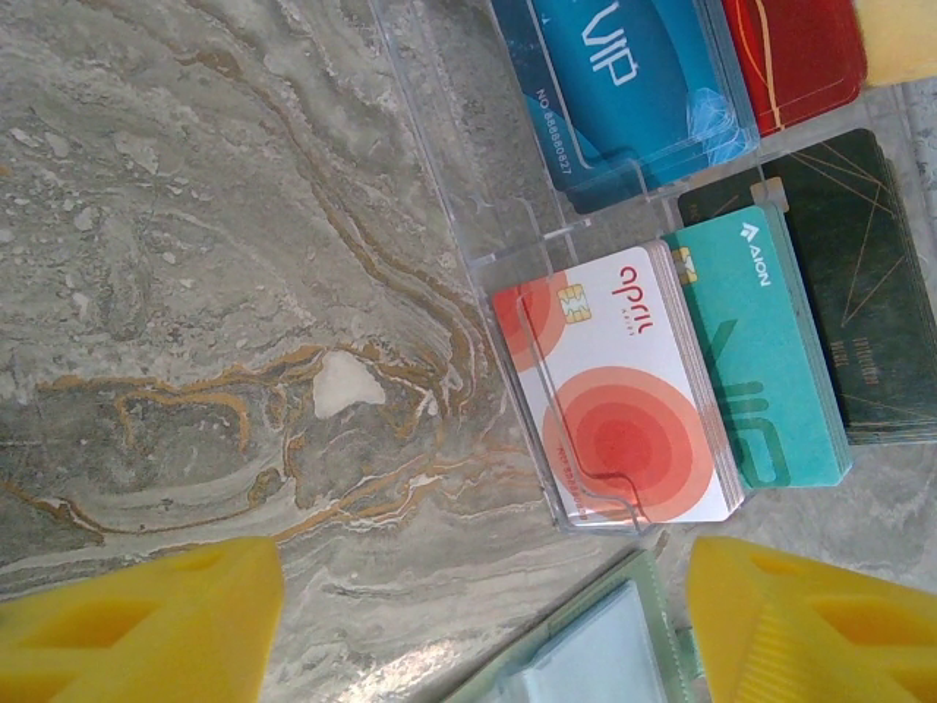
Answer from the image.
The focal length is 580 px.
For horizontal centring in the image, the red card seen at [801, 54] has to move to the left.
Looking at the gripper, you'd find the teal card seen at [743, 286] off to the right in this shot.
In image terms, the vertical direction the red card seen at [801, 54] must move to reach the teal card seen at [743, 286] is down.
